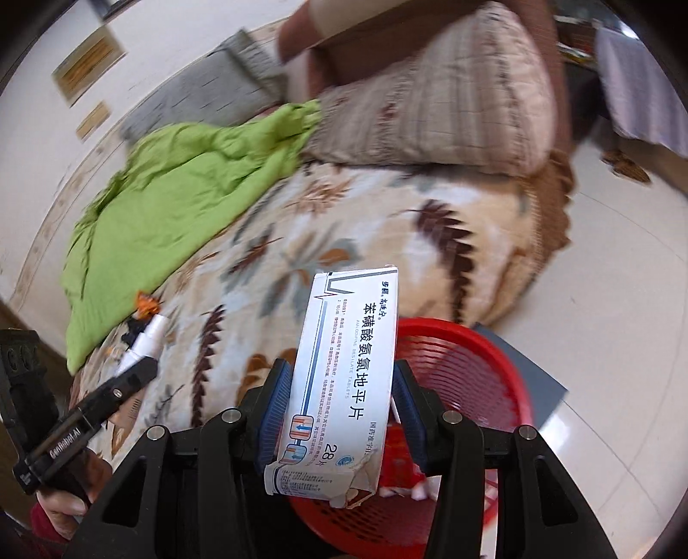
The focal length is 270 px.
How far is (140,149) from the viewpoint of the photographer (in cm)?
63.2

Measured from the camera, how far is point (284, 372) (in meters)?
0.11

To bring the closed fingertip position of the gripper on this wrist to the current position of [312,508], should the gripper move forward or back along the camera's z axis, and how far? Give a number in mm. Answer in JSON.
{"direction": "forward", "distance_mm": 37}

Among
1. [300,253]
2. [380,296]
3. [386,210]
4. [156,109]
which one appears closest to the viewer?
[380,296]

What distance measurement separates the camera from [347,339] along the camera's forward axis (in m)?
0.12

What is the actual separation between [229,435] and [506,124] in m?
0.38

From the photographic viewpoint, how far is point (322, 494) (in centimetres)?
7.7

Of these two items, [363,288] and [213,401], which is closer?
[363,288]

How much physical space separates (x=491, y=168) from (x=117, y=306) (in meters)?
0.98

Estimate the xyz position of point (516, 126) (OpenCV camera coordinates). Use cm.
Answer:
(21.5, -20.8, 21.6)

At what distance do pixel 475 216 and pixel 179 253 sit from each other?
2.299 ft

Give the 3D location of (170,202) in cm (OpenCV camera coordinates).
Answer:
(-53.0, -29.8, 66.5)

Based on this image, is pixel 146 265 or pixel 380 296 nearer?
pixel 380 296

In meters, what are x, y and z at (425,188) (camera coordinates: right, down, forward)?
(0.124, -0.158, 0.347)

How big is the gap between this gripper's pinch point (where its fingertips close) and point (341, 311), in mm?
29

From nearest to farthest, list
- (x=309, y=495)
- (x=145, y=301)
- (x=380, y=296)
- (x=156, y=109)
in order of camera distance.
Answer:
(x=309, y=495) → (x=380, y=296) → (x=145, y=301) → (x=156, y=109)

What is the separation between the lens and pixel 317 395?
0.364ft

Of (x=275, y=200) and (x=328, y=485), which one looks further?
(x=275, y=200)

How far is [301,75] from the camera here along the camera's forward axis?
667mm

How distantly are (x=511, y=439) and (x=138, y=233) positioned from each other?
94.1 centimetres

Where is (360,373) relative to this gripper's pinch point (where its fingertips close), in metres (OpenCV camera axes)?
(0.008, -0.003, -0.018)

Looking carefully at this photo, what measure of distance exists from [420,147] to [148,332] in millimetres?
569

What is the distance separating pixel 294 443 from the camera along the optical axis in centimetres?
9.9

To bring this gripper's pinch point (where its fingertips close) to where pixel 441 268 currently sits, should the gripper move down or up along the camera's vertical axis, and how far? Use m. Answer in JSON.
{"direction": "up", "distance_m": 0.068}

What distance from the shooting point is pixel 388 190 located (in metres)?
0.39

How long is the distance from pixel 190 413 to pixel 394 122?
0.56 metres

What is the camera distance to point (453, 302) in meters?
0.29
